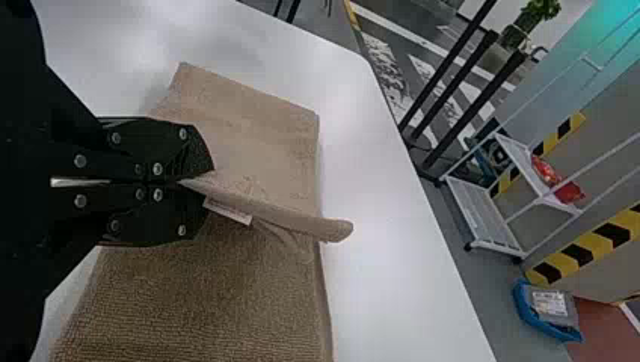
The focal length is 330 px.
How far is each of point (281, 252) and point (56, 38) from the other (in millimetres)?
338

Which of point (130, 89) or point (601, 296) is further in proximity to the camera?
point (601, 296)

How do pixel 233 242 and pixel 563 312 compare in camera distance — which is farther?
pixel 563 312

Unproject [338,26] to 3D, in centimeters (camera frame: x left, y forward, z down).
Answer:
(-17.2, 400.4, -188.1)

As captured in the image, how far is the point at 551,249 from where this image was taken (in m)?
1.81

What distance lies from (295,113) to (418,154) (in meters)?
2.07

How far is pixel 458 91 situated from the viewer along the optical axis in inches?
156.24

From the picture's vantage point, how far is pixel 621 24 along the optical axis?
5.734ft

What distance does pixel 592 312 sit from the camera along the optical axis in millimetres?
1952

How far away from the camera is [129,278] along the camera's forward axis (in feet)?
0.69

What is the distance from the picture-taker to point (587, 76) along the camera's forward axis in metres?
1.86

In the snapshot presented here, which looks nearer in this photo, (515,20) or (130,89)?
(130,89)

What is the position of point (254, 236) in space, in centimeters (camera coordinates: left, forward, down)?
(5.9, 27.6, 4.7)

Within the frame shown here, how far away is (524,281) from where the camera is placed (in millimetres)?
1742

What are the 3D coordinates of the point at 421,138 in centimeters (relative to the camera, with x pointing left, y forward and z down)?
(-76.1, 257.1, -32.7)

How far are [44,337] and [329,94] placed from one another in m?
0.46

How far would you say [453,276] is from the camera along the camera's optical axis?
36.3cm

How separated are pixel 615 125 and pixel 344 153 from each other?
196.8 cm

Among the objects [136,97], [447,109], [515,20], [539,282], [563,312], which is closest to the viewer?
[136,97]

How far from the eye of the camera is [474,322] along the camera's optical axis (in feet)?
1.08

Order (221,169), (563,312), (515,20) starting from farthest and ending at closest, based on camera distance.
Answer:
1. (515,20)
2. (563,312)
3. (221,169)

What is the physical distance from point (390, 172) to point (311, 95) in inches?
6.95

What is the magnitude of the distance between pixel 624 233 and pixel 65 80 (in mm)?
2131
